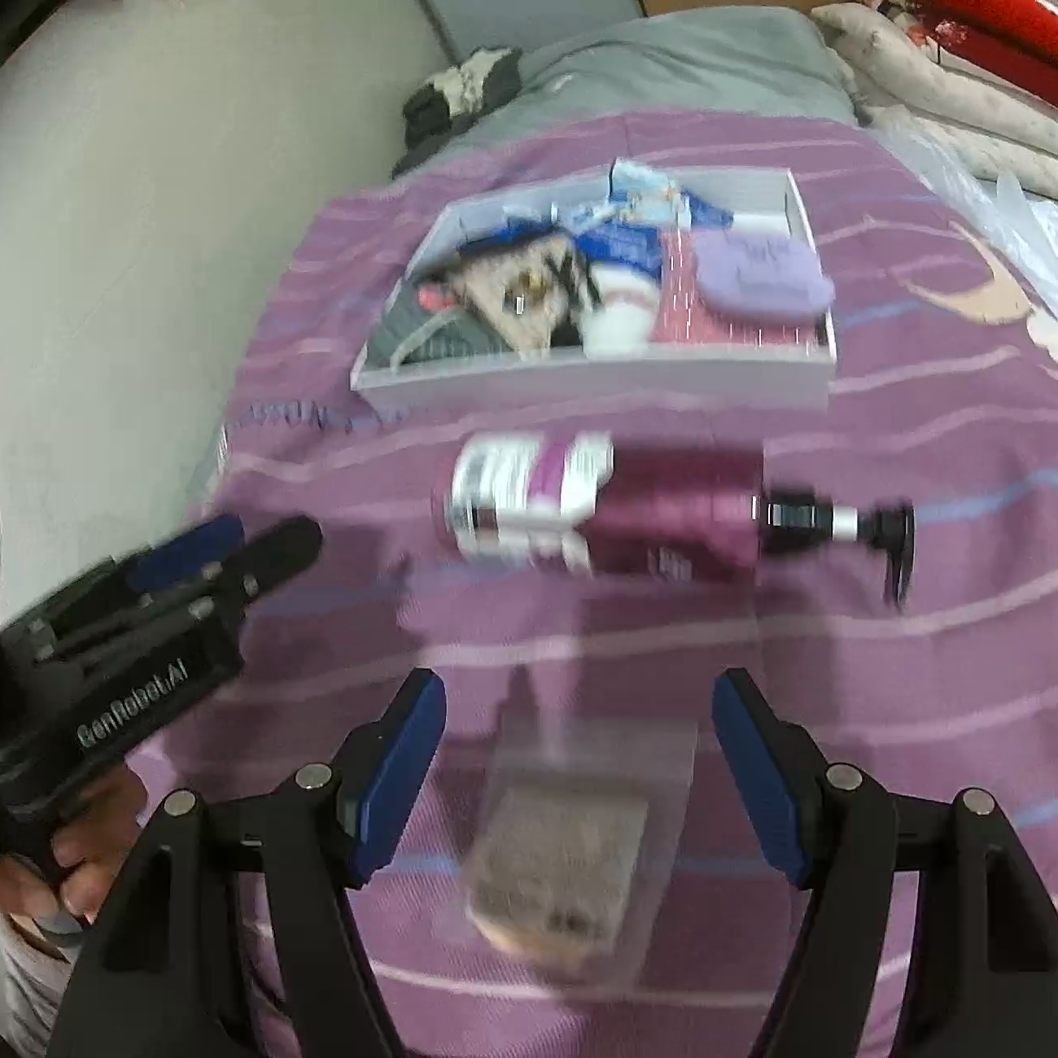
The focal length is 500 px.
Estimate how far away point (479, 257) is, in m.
0.267
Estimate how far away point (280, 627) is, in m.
0.227
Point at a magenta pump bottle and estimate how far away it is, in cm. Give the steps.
Position in the image: (595, 504)
Edges: (669, 579), (683, 442)
Size in pixels = √((683 − 669)² + (579 − 442)²) = 138 px
Physical size ≈ 5.2 cm
Distance = focal length × physical size ÷ size in pixels = 500 × 5.2 ÷ 138 = 18.8 cm
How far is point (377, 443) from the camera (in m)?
0.275
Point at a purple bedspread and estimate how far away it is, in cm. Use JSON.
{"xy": [952, 674], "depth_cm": 15.0}
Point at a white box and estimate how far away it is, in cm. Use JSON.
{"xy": [767, 376], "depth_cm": 21.1}
